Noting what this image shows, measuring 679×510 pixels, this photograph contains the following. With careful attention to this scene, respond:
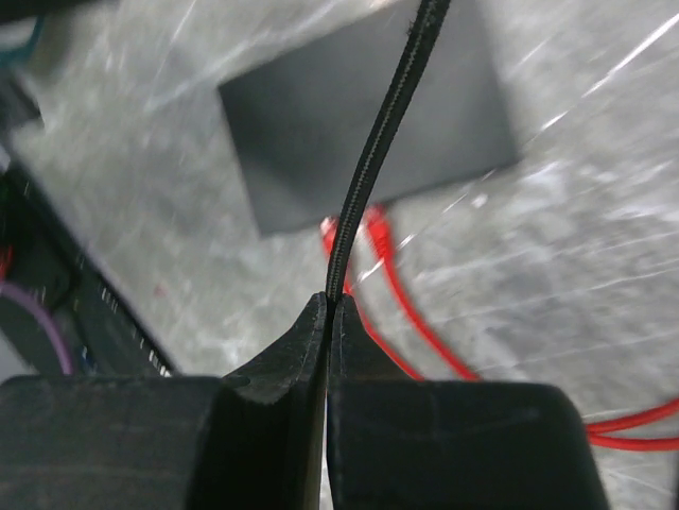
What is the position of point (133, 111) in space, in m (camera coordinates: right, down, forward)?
(-0.160, -0.105, 0.308)

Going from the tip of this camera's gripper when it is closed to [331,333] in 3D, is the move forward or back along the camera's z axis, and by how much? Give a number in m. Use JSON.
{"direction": "back", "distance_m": 0.044}

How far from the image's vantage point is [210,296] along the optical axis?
1.019 feet

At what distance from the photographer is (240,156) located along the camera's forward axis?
259mm

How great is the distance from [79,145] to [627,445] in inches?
16.82

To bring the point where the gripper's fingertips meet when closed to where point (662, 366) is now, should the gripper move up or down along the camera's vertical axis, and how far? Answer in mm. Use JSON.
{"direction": "down", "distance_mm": 43}

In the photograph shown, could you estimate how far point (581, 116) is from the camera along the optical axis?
0.723 feet

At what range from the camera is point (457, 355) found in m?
0.26

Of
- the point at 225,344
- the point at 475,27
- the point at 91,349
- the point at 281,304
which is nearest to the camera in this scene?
the point at 475,27

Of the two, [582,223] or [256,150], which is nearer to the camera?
[582,223]

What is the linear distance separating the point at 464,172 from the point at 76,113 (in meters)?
0.30

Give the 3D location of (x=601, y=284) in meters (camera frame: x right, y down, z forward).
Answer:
(0.140, 0.017, 0.229)

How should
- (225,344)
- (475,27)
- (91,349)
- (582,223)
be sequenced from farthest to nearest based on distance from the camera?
(91,349) > (225,344) > (582,223) > (475,27)

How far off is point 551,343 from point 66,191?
0.38 metres

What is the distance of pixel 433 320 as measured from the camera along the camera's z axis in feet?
0.86

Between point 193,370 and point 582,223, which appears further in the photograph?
point 193,370

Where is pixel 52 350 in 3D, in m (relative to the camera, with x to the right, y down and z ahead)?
(-0.261, 0.086, 0.365)

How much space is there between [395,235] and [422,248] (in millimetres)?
19

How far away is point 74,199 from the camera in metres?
0.34

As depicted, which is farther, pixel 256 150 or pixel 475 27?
pixel 256 150

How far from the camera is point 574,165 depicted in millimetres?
225

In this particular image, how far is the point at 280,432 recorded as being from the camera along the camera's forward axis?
49 millimetres

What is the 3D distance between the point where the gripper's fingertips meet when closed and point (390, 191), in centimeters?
10.2

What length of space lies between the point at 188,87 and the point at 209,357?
198 millimetres

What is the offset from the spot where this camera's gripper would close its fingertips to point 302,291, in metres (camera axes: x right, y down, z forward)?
(-0.025, 0.008, 0.137)

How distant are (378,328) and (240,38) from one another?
0.692ft

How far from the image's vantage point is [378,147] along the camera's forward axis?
0.366ft
